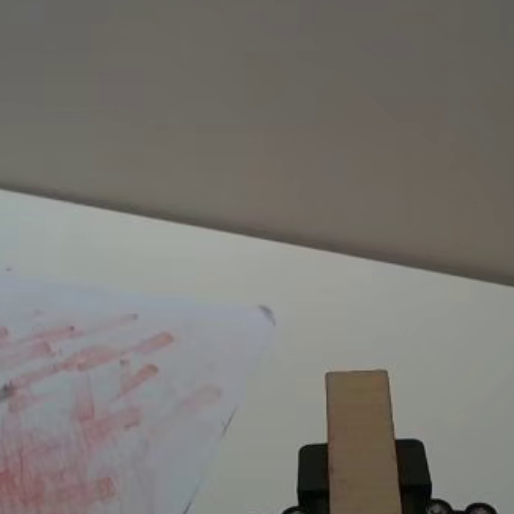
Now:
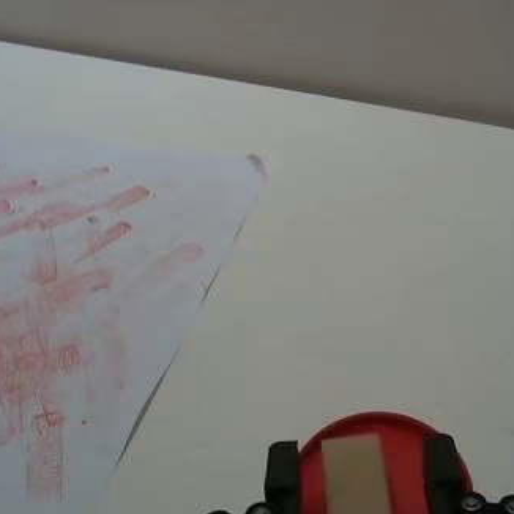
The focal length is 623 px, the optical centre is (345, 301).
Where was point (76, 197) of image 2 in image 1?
[109, 342]
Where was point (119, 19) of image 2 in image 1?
[148, 183]
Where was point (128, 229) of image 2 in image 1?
[155, 371]
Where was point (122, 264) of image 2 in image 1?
[150, 403]
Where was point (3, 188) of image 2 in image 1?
[45, 332]
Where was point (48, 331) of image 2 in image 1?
[86, 466]
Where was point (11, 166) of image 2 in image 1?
[52, 312]
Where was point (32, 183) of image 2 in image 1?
[70, 328]
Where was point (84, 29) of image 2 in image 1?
[116, 189]
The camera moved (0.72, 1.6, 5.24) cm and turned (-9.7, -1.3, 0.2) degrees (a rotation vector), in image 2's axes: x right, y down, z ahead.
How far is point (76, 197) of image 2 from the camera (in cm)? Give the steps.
In image 1: (109, 342)
Lens distortion: small
With the camera's turn undone = (109, 342) rotated by (9.7, 1.3, -0.2) degrees = (124, 237)
Disparity in x = 124 - 76 = 48 px
Pixels from centre = 124 - 345 = -221 px
Depth = (focal length × move right - pixels from centre × move ahead) / disparity = (623 × 0.72 - (-221) × 5.24) / 48 = (448.56 - (-1158.04)) / 48 = 1606.6 / 48 = 33.5 cm
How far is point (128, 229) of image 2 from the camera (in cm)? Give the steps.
In image 1: (155, 371)
Lens distortion: small
With the camera's turn undone = (155, 371) rotated by (9.7, 1.3, -0.2) degrees = (171, 266)
Disparity in x = 171 - 128 = 43 px
Pixels from centre = 171 - 345 = -174 px
Depth = (focal length × move right - pixels from centre × move ahead) / disparity = (623 × 0.72 - (-174) × 5.24) / 43 = (448.56 - (-911.76)) / 43 = 1360.32 / 43 = 31.6 cm
